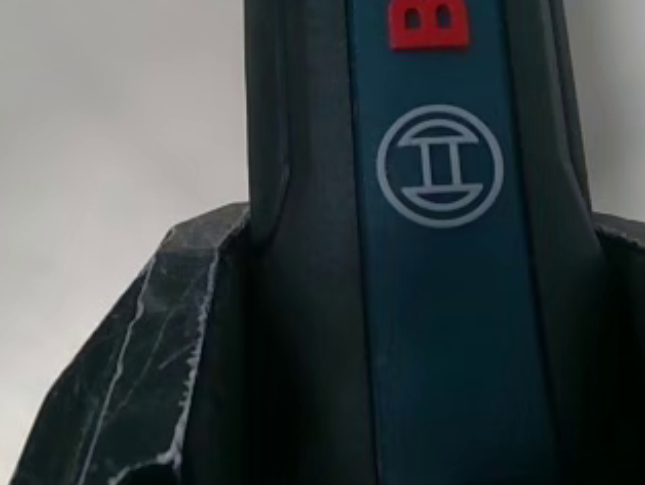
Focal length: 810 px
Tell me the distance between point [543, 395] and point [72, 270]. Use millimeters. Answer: 78
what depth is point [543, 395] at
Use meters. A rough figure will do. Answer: 0.07
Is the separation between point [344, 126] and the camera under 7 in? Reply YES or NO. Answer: YES.
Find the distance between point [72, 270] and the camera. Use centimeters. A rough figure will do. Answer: 12
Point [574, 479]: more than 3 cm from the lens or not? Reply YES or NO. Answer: YES.
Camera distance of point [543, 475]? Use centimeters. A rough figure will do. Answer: 7
